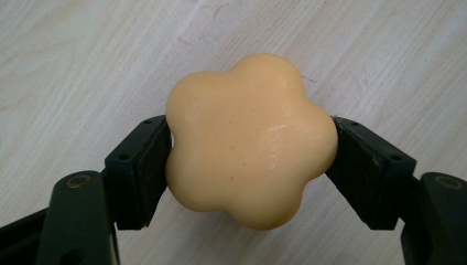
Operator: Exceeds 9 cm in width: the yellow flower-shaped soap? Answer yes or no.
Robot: no
